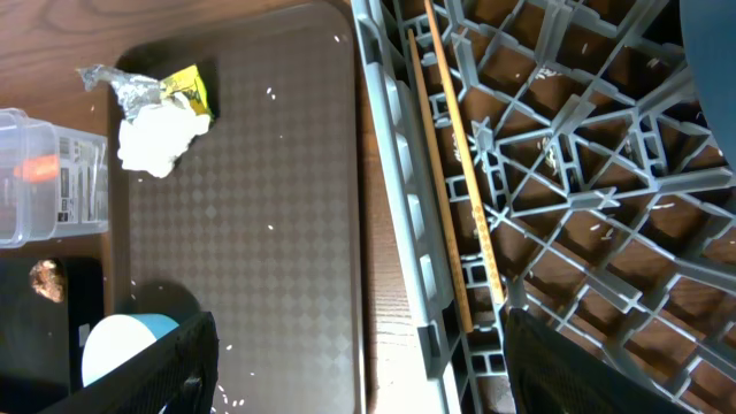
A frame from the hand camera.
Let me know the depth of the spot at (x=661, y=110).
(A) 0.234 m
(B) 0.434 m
(A)
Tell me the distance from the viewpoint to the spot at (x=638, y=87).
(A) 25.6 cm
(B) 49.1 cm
(A)
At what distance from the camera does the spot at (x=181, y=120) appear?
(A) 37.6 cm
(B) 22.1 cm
(A)
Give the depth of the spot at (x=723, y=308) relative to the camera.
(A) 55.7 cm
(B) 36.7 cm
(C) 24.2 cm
(C)
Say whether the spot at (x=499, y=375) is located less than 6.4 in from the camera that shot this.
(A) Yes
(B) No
(B)
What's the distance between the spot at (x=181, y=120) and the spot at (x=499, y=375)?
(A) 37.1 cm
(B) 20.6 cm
(A)
